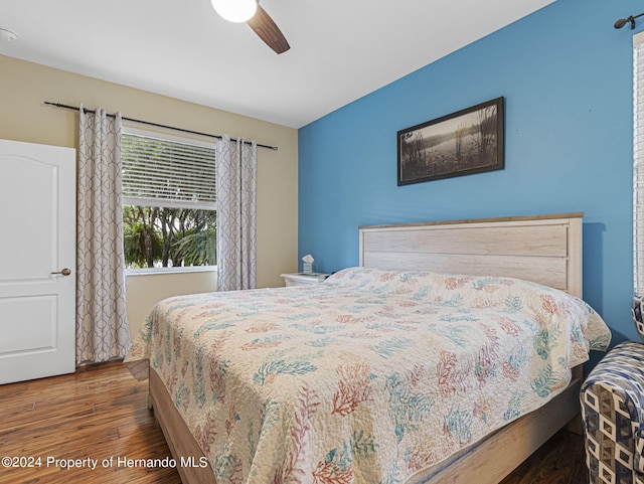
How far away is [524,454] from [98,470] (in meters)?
2.02

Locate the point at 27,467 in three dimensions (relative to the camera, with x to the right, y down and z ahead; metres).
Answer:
(-1.45, 1.11, 1.68)

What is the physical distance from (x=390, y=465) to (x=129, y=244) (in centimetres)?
333

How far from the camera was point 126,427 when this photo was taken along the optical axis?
2053 mm

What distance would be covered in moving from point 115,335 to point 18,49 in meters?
2.49

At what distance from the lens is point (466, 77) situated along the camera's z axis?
2666 millimetres

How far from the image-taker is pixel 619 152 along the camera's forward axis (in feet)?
6.31

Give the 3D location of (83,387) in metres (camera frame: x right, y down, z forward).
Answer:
(-1.84, 1.12, 2.62)

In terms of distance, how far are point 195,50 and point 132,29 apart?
44cm

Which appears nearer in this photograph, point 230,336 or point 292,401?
point 292,401

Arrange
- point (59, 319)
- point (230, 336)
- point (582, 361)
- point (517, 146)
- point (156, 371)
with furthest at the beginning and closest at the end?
point (59, 319)
point (517, 146)
point (156, 371)
point (582, 361)
point (230, 336)

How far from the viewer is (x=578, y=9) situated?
2080 mm

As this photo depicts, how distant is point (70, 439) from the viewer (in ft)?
6.29

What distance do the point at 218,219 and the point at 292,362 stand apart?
3046mm

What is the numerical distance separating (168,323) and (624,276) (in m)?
2.50

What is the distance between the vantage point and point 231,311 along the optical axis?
5.70 ft

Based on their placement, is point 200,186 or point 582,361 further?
point 200,186

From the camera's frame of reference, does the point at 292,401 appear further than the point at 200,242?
No

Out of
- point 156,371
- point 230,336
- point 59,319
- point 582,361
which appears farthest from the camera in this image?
point 59,319

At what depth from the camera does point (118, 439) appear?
1.92 metres

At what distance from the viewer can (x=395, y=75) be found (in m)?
3.14

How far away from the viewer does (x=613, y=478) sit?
3.97 ft

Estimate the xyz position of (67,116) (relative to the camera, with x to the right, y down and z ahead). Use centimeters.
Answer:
(-227, -113, 305)
